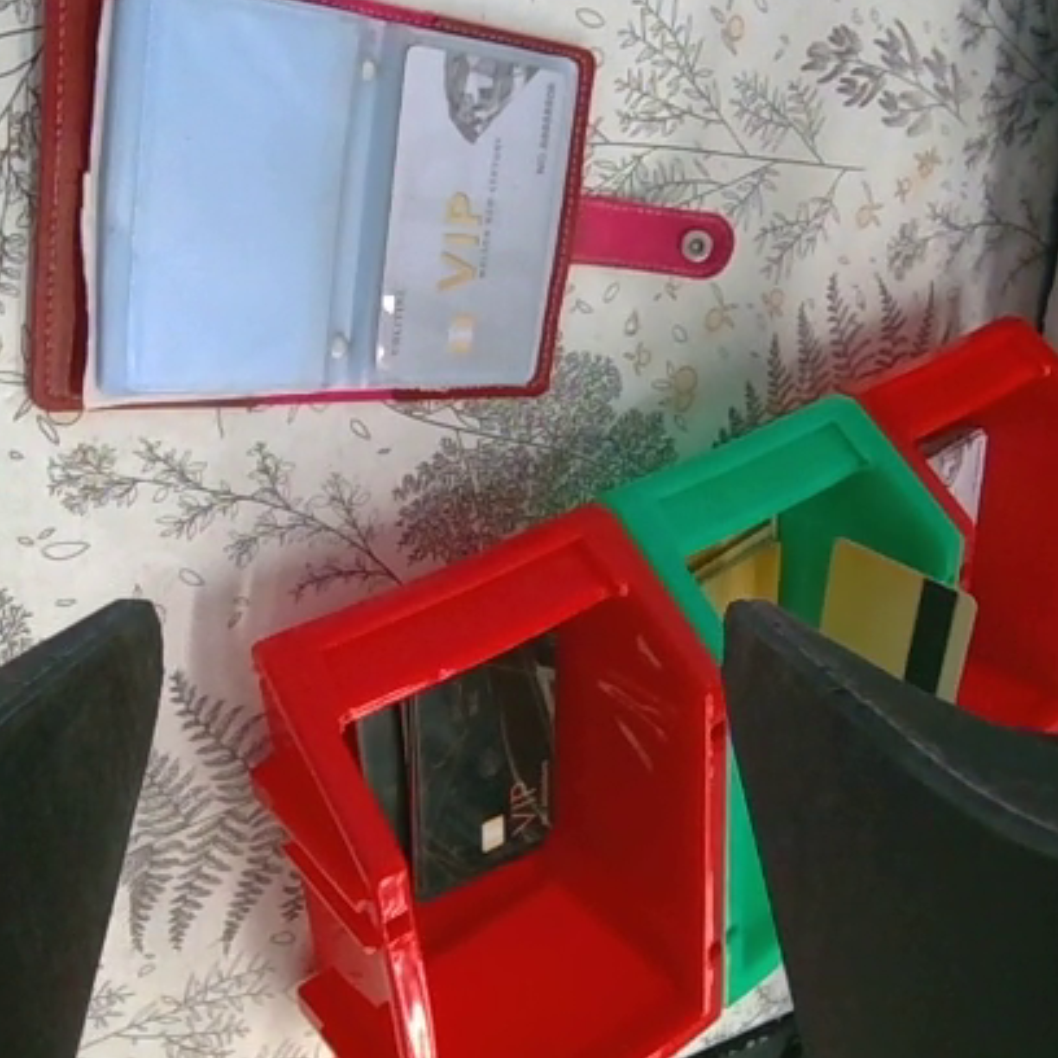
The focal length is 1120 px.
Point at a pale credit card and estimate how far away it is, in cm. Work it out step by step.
Pixel: (483, 120)
Edge pixels: (459, 384), (492, 51)
Apparent size = √((492 - 459)² + (384 - 51)²) = 335 px
True size ≈ 9.1 cm
Distance = focal length · true size / apparent size = 1120 · 9.1 / 335 = 30.4 cm
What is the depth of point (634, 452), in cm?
39.2
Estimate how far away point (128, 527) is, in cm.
28.4
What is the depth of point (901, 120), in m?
0.430
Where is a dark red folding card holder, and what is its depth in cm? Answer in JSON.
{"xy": [621, 234], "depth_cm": 35.1}
